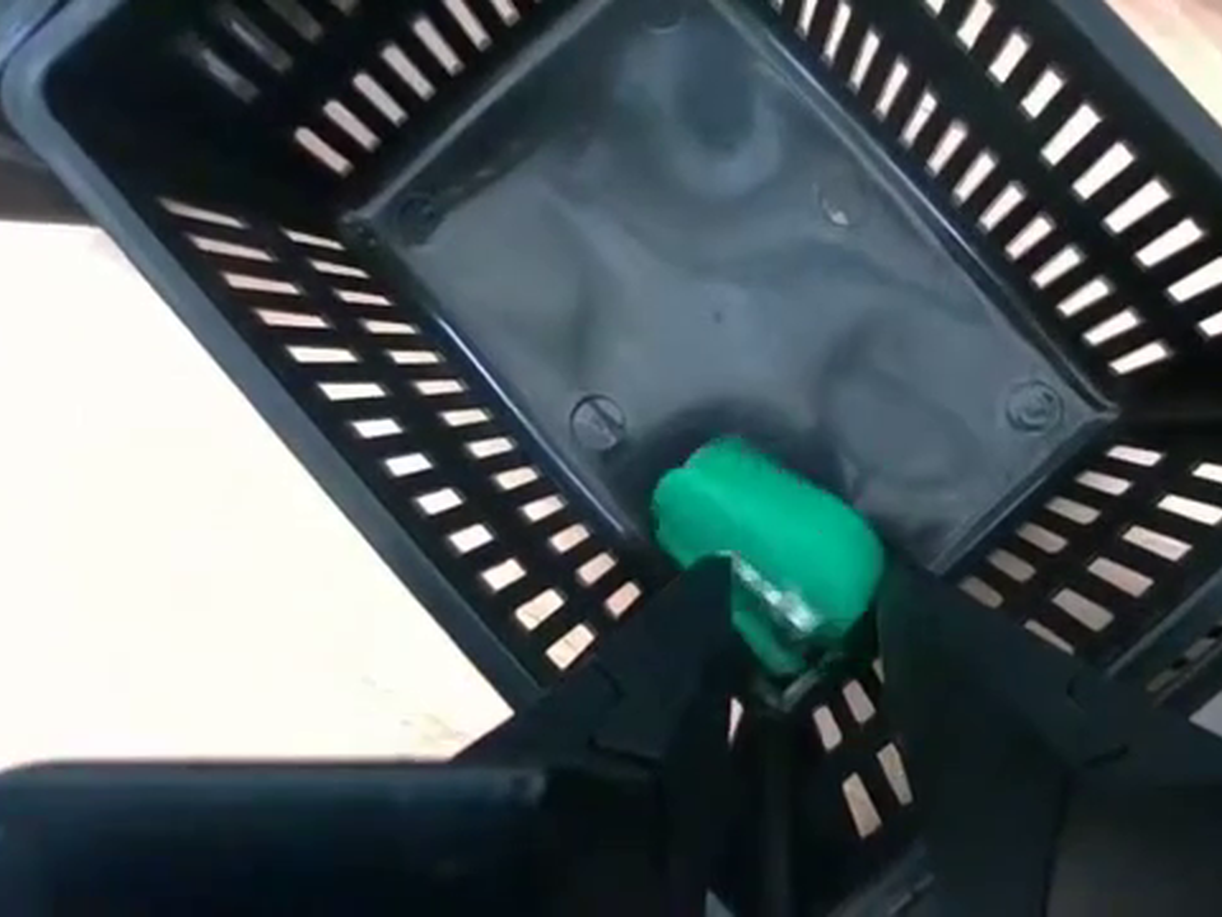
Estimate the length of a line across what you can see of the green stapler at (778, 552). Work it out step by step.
Actual span ≈ 3.9 cm
Edges: (693, 451), (848, 634)
Span in pixels = sqrt((848 - 693)^2 + (634 - 451)^2) = 240 px
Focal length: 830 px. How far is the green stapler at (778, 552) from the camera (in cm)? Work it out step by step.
Distance from the camera = focal length * actual span / span in pixels = 830 * 3.9 / 240 = 13.5 cm
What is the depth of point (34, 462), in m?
0.159
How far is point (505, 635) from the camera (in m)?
0.105
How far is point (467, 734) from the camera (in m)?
0.156
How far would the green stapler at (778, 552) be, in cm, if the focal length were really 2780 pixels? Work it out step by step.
Distance from the camera = focal length * actual span / span in pixels = 2780 * 3.9 / 240 = 45.2 cm
